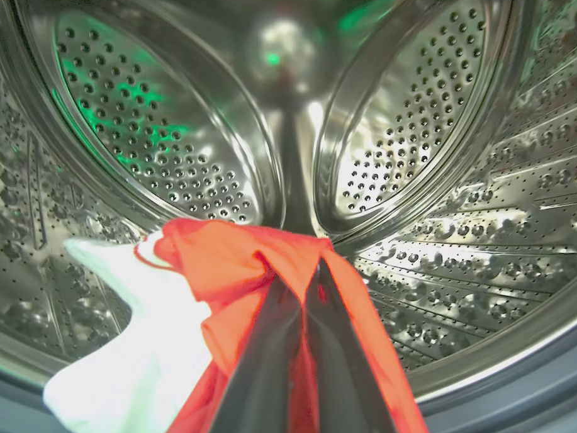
Is it the case that the spot at (247, 185) is closer to the camera than the drum near (507, 180)?
no

Given the spot at (405, 160) and the spot at (20, 416), return the one farther from the camera.
the spot at (405, 160)

Can you tell how far the spot at (295, 135) is from the camera?
34.5 centimetres

If you measured straight from the spot at (20, 416) to the drum near (507, 180) with a ruler, what would you get?
40.2 centimetres

